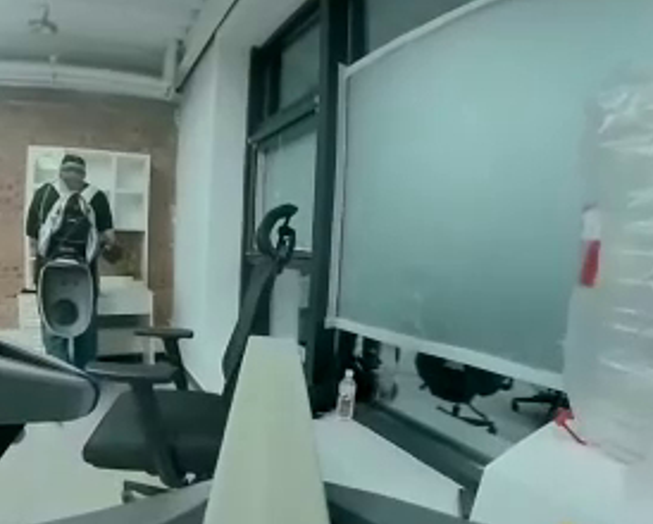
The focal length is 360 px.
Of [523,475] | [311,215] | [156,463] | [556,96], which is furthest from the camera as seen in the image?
[311,215]

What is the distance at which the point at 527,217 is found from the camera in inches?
40.94

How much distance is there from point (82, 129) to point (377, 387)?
322.0 cm

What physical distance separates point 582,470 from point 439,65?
1362 mm

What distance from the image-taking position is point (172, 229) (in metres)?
3.23

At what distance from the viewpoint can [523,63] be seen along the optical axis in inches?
40.48

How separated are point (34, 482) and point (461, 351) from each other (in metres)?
1.92

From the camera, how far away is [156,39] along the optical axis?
2661 millimetres

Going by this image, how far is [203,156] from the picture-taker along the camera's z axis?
2.50 metres

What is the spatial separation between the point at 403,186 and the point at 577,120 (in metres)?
0.68

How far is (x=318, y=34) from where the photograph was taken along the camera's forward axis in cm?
206.0

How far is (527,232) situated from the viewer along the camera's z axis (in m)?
1.04

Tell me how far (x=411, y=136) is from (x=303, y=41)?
1309mm

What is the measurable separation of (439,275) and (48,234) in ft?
7.52

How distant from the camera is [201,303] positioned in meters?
2.48

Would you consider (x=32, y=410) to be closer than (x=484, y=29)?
Yes

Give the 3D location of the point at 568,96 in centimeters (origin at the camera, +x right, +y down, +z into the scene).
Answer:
(69.7, -47.8, 92.5)

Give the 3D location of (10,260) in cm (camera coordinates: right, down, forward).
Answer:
(-271.0, -7.5, 241.7)

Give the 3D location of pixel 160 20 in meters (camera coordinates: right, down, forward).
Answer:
(-1.237, -1.965, 2.421)

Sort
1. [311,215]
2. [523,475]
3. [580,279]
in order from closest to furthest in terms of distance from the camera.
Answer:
[523,475] < [580,279] < [311,215]

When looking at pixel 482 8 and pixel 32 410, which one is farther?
pixel 482 8

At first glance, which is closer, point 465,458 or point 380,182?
point 465,458

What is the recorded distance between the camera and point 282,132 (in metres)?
2.20
